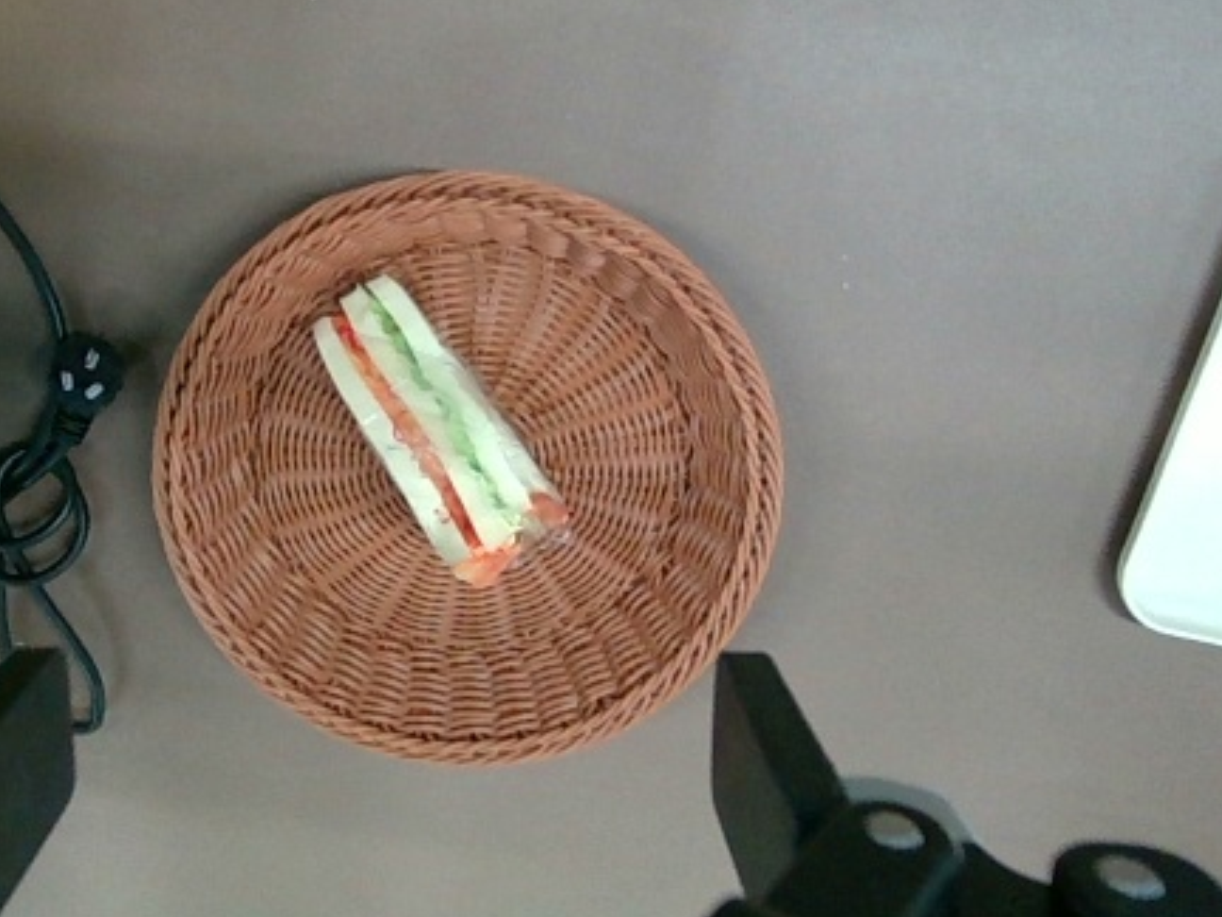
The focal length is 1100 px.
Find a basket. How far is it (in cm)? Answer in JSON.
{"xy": [646, 587], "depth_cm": 56.2}
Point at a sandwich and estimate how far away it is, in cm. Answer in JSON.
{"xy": [434, 428], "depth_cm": 46.7}
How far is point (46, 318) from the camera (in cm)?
56.0
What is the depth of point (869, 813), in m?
0.106
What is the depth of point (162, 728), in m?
0.607
